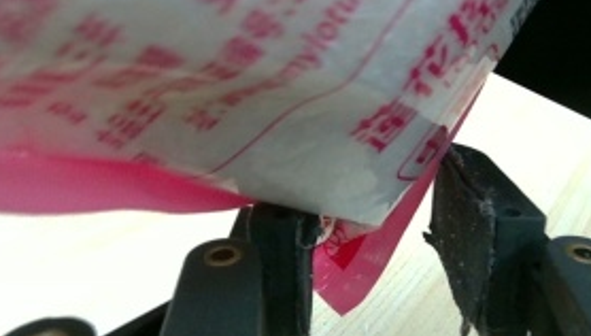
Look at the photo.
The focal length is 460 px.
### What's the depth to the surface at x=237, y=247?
7.3 centimeters

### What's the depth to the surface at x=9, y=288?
14.9 centimeters

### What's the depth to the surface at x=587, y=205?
21.5 centimeters

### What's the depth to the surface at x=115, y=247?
16.4 centimeters

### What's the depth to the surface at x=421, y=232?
18.7 centimeters

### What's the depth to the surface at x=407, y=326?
15.3 centimeters

